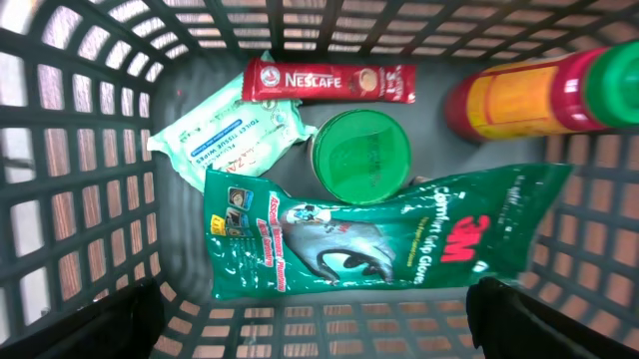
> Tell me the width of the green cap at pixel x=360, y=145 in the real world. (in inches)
2.6 inches
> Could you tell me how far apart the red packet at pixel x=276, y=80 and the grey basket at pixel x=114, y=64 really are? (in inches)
4.3 inches
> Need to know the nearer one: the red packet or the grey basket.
the grey basket
